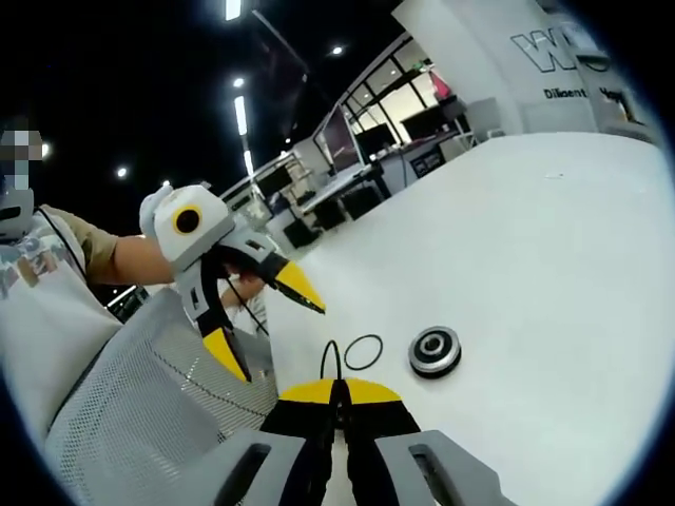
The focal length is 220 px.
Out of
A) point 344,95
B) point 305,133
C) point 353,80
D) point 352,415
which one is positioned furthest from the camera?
point 305,133

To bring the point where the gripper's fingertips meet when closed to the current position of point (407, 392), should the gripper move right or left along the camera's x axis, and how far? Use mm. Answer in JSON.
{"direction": "right", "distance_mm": 49}

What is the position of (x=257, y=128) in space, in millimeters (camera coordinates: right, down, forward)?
(-1393, -2360, 3061)

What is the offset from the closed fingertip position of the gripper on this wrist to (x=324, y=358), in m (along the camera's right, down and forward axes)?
(-0.022, 0.040, 0.108)

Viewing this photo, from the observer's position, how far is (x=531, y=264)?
6.73 inches

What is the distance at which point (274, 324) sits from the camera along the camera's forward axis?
36.4cm

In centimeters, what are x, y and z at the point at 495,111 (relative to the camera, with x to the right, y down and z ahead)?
(146.5, -147.7, 132.6)

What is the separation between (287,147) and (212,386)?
15.814 ft

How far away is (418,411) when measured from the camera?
13.2cm

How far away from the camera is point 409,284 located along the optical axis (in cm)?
26.6

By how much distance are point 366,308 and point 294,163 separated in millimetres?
4378

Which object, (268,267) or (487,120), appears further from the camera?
(487,120)

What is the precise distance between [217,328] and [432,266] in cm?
25.0

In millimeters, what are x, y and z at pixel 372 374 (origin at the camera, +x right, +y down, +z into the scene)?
(30, 98, 185)

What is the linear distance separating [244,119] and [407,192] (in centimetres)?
278.9

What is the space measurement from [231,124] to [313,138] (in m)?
1.936

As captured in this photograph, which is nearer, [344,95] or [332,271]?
[332,271]

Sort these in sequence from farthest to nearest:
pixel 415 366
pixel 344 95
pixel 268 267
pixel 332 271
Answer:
1. pixel 344 95
2. pixel 332 271
3. pixel 268 267
4. pixel 415 366

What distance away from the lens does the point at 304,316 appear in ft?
1.097

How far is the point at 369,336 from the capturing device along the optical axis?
22.8cm

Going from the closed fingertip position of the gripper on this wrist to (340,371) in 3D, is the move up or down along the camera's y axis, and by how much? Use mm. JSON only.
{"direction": "down", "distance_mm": 40}

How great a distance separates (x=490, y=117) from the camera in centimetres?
141.3

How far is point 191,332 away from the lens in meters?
0.252

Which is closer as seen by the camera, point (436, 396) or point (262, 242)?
point (436, 396)

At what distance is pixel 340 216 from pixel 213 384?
2945mm

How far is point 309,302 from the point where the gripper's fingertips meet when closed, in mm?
61

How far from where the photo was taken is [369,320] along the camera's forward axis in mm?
250
